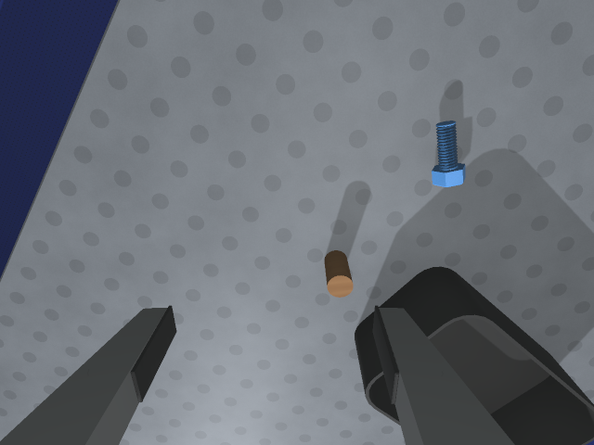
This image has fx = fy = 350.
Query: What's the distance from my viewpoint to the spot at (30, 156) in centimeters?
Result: Roughly 86.5 centimetres
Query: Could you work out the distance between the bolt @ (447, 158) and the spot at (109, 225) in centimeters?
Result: Roughly 24.2 centimetres
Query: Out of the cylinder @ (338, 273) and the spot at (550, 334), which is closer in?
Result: The cylinder @ (338, 273)
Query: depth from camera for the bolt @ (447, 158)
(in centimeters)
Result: Roughly 22.3 centimetres
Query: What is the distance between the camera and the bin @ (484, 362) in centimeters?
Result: Roughly 30.6 centimetres
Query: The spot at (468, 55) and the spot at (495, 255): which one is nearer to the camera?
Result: The spot at (468, 55)
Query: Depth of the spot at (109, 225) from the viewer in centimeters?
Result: Roughly 26.1 centimetres
